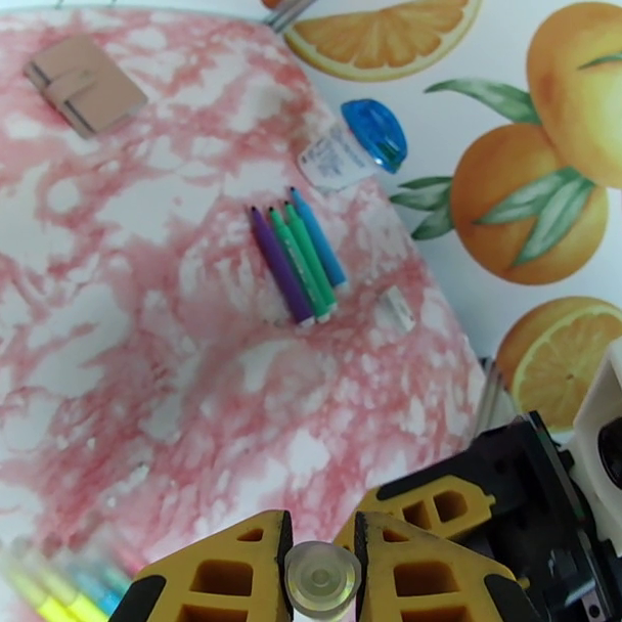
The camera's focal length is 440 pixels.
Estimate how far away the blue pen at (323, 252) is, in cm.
47.5
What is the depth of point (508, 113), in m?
0.56
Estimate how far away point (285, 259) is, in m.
0.40
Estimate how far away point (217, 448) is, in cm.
28.8
